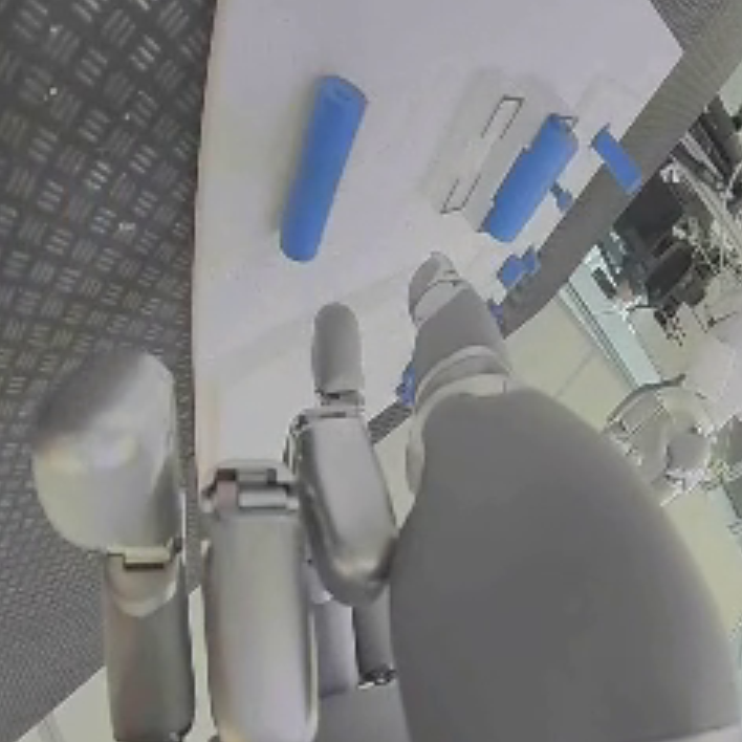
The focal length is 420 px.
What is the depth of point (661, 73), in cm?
27.2
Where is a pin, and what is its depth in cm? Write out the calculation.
Location: (325, 165)
Edge pixels: (298, 258), (343, 81)
Size in pixels = sqrt((343 - 298)^2 + (258 - 81)^2) = 183 px
Real size: about 4.8 cm
Depth = focal length * real size / size in pixels = 420 * 4.8 / 183 = 11.0 cm
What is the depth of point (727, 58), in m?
0.373
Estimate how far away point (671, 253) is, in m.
1.562
